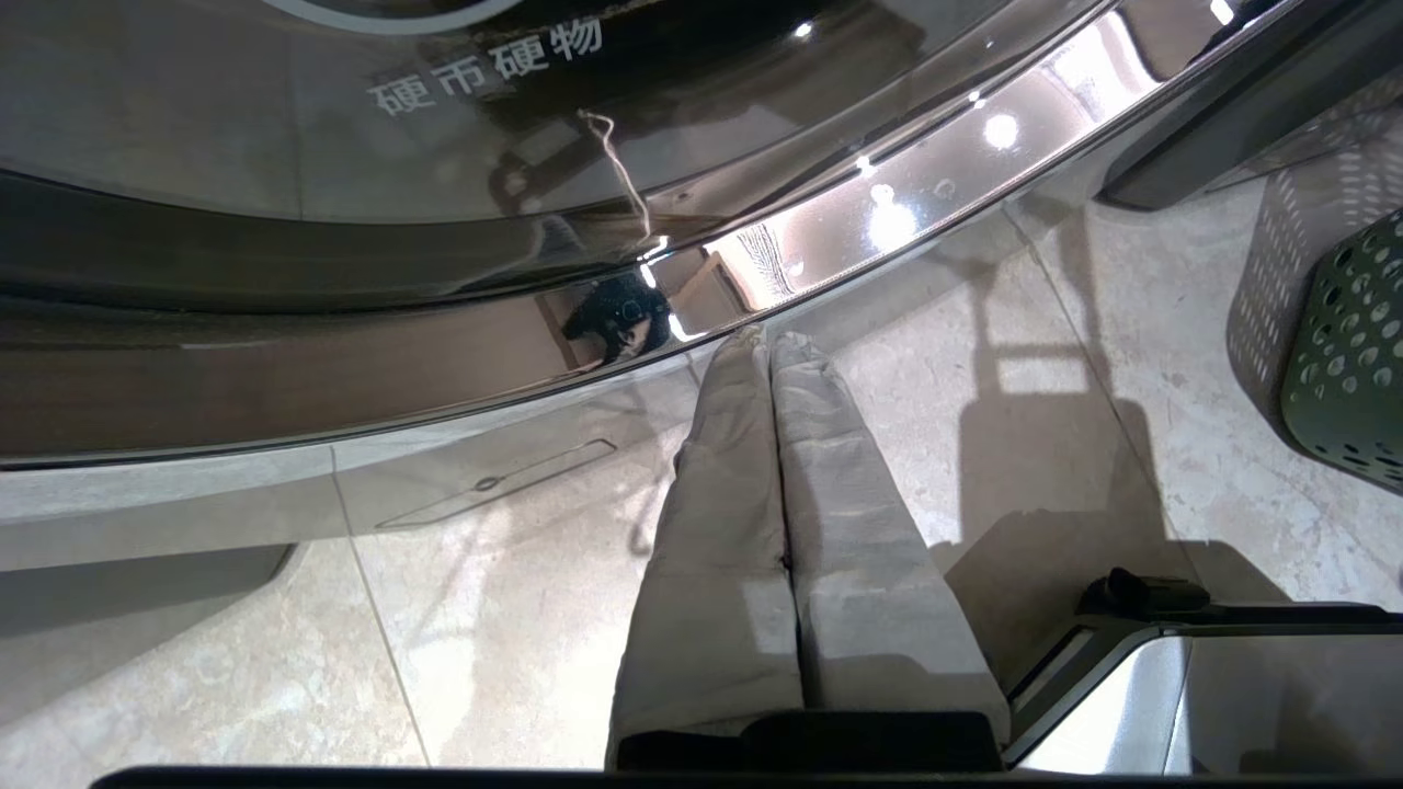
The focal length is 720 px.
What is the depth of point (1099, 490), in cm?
63.9
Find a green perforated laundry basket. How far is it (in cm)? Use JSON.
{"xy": [1342, 390], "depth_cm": 56.9}
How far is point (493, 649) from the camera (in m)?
0.62
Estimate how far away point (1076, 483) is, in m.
0.64
